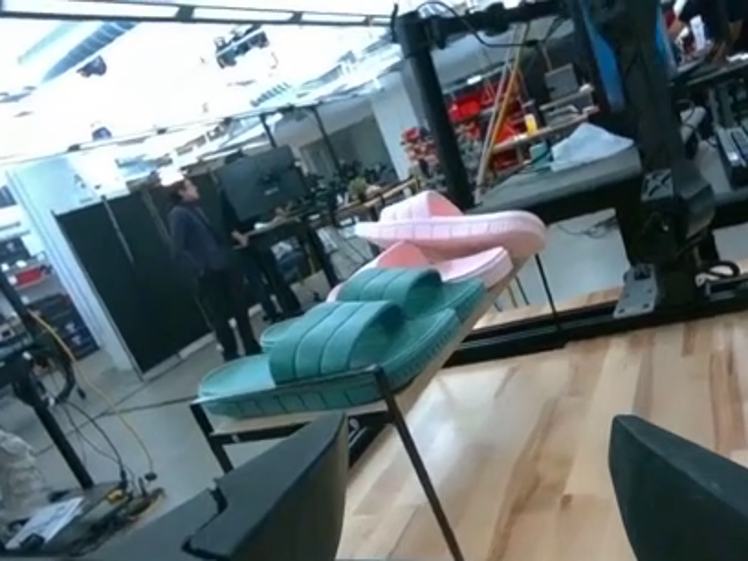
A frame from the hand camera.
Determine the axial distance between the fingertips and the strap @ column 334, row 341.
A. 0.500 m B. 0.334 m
B
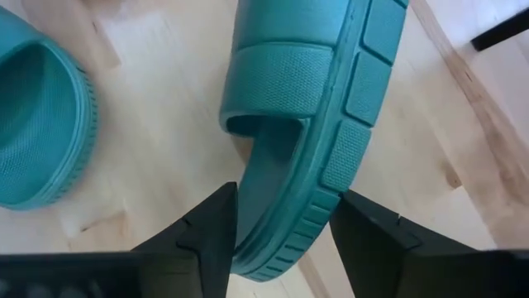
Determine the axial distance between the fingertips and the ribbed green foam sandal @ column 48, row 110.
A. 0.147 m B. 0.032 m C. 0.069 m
C
